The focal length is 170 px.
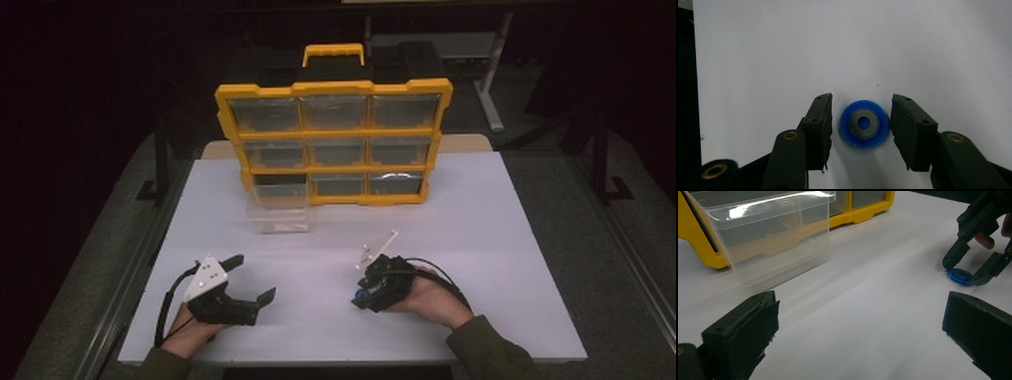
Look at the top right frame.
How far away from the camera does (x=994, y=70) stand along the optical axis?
0.117 metres

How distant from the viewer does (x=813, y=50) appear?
13.6 cm

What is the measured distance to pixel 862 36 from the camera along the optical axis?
0.445 ft

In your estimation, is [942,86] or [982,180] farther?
[942,86]

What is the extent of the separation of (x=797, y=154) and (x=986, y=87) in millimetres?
128

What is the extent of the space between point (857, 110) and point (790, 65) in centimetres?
6.6

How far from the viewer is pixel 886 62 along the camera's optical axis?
12.7 cm

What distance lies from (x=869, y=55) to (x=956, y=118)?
7.3 cm

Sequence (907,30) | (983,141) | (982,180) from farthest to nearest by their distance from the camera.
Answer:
1. (907,30)
2. (983,141)
3. (982,180)

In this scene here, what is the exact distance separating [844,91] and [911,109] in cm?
5.9

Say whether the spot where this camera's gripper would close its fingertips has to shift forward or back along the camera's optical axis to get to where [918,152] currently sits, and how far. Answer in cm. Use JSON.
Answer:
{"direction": "back", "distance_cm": 4.9}

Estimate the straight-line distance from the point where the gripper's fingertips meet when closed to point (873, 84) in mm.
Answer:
21

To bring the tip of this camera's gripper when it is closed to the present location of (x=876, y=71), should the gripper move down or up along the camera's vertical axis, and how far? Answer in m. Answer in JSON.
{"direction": "up", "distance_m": 0.023}

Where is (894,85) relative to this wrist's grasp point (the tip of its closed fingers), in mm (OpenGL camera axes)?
(26, 13, -9)

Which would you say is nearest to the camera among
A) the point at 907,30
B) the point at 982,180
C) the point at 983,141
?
the point at 982,180

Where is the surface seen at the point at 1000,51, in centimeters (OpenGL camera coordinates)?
(11.1, 3.0, -12.1)

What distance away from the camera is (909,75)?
12.2 cm

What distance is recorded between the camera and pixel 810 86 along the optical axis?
0.128m

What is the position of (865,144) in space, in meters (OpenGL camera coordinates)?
(0.012, -0.031, -0.105)

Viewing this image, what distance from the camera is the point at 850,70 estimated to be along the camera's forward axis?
12.8cm

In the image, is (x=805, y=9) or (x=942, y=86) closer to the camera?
(x=942, y=86)

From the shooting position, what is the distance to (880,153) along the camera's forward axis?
0.355 feet

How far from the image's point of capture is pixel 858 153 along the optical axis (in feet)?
0.359

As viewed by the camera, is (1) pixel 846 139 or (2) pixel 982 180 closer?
(2) pixel 982 180

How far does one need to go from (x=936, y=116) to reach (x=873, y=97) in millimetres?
42

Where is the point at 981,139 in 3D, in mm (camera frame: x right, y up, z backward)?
(85, -28, -105)

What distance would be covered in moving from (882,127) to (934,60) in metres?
0.063
